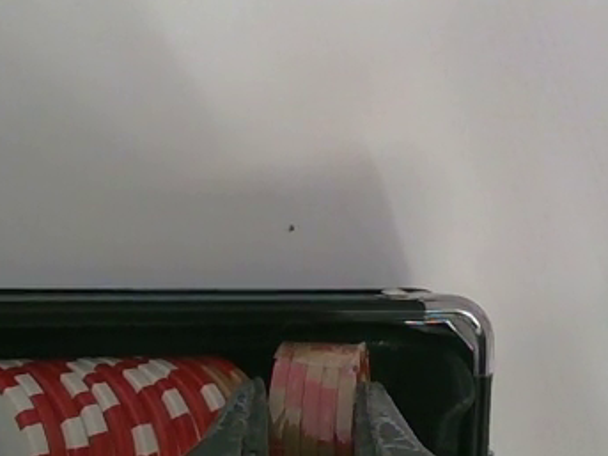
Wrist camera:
What's the range from the camera to the spot at (x=396, y=423) (centimeters)? Roughly is fine.
Answer: roughly 12 cm
How much distance separates the camera from the spot at (x=100, y=190) (centimeters)? Roughly is fine.
Answer: roughly 18 cm
What distance is there between the spot at (x=273, y=20) and the spot at (x=298, y=345) (centimeters)? Roughly is fine.
Answer: roughly 8 cm
Which one is closer to the lens, the spot at (x=495, y=252) or the spot at (x=298, y=345), in this image?
Answer: the spot at (x=298, y=345)
Find the depth of the spot at (x=100, y=73). Use centimeters. Roughly is fine.
Answer: roughly 18 cm
